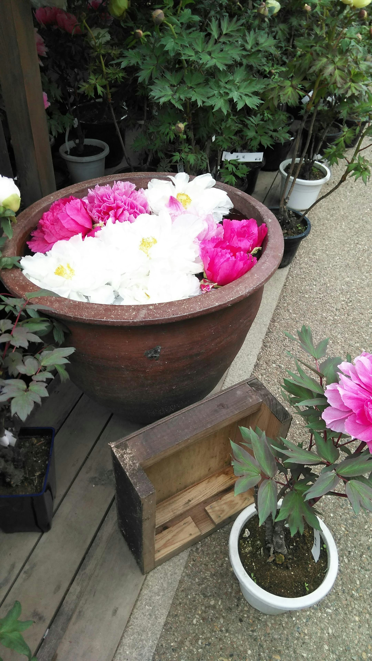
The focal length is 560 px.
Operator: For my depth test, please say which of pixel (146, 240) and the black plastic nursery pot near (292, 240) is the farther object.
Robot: black plastic nursery pot near (292, 240)
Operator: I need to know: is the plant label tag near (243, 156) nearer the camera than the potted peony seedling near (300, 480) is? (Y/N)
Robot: N
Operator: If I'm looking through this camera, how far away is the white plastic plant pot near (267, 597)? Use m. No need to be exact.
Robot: 1.08
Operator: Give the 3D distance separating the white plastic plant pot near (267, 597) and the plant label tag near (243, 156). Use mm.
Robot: 1362
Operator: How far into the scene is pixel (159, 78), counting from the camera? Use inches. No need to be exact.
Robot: 61
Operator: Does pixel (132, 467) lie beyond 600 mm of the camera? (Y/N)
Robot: Y
